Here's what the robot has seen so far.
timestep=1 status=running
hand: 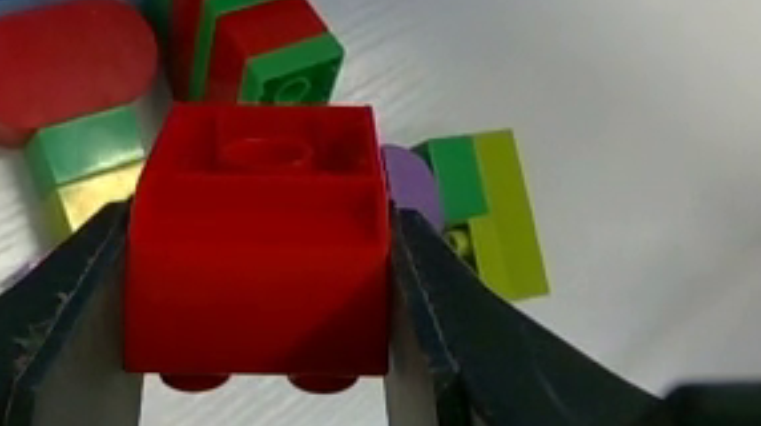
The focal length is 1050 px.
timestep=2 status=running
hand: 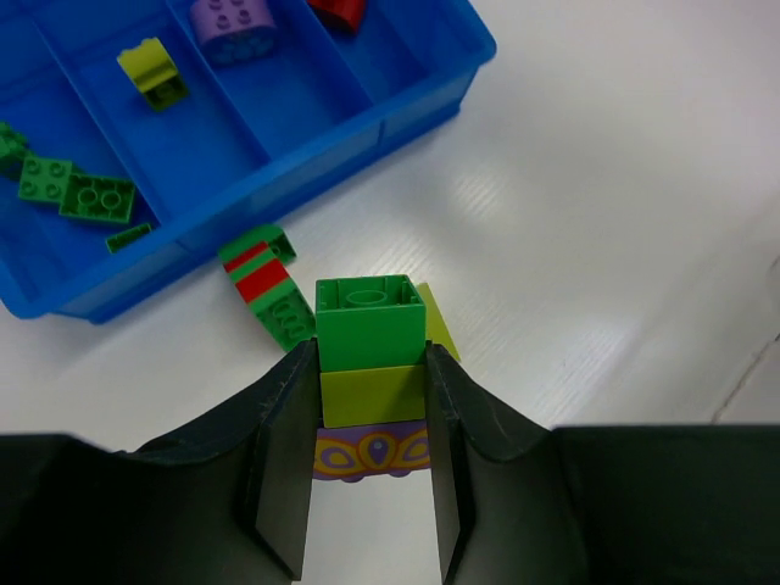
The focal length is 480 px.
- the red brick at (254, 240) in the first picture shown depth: 12 centimetres
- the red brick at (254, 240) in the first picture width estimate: 3 centimetres
